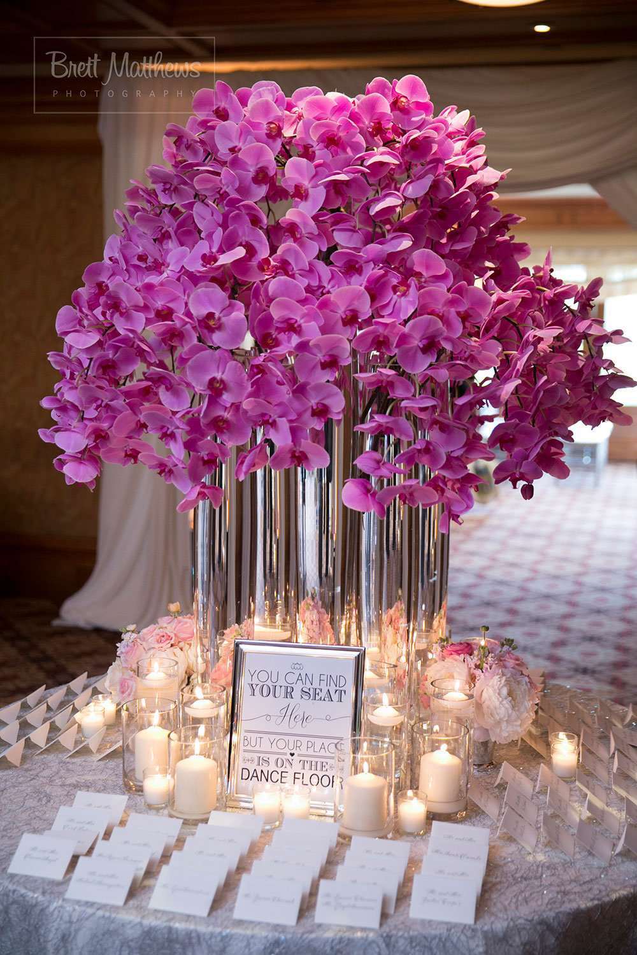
Q: Tell me the distance from the camera to the white escort card at 101,880. Tell me briefly.
A: The white escort card at 101,880 sits about 6.9 ft away.
Q: What's the depth of the white sign card at 292,714 in this frame? Tell me briefly.
A: It's about 7.8 ft away.
Q: In this picture, how far from the camera is the glass votive holder at 364,786? Tell me briefly.
A: Roughly 7.4 ft from the viewpoint.
Q: Could you tell me how far apart the folded place card at 183,891 and the white sign card at 292,714 really are? Tell me briefly.
A: It's about 1.3 ft.
Q: Compute the depth of the folded place card at 183,891 in camera coordinates. Tell me briefly.
A: 6.8 ft from the camera.
Q: depth of the spot at 622,773
Tell me briefly.
A: Approximately 8.3 ft.
Q: Straight-line distance, the glass votive holder at 364,786 to the white escort card at 101,880? Tell me briefly.
A: My estimate is 1.4 ft.
